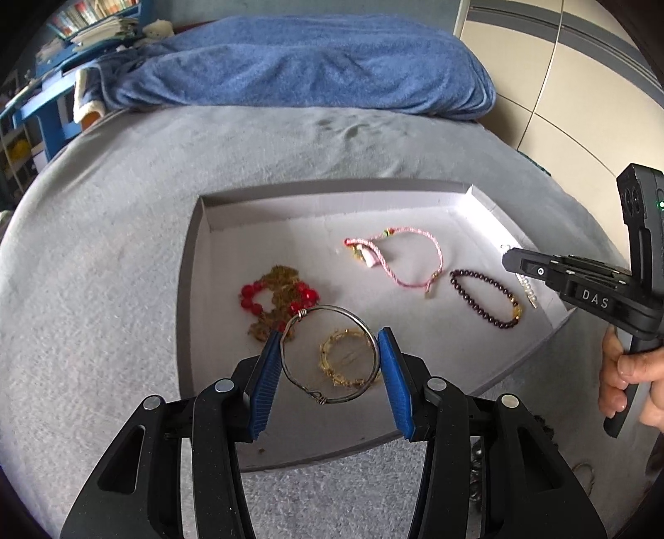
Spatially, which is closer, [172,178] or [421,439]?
[421,439]

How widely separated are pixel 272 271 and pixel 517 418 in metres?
0.168

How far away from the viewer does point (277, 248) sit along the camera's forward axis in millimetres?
197

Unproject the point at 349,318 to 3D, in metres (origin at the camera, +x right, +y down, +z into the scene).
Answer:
(0.011, 0.029, 0.163)

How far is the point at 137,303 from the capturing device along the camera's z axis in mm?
146

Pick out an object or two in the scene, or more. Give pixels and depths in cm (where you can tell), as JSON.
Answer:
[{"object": "white tray", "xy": [332, 202], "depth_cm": 22.3}, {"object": "gold chain bracelet", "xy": [347, 362]}, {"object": "wall", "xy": [581, 83]}, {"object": "thin silver wire bangle", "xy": [352, 310]}, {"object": "pink cord bracelet", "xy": [398, 259]}, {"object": "dark garnet bead bracelet", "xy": [485, 296]}]

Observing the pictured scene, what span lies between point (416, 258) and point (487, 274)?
7.6 centimetres

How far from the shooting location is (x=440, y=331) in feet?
0.540

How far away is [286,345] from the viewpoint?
14.5 cm

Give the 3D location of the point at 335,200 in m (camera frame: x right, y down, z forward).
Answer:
(0.003, -0.066, 0.223)

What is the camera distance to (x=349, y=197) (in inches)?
8.85

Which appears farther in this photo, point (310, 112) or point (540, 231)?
point (310, 112)

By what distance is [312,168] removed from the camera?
0.956 ft

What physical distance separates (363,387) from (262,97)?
28.11 inches

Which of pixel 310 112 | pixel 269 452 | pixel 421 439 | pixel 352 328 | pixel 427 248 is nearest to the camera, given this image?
pixel 421 439

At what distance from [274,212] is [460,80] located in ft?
2.637

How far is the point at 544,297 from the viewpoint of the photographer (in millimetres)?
187

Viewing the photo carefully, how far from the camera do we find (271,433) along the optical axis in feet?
0.361
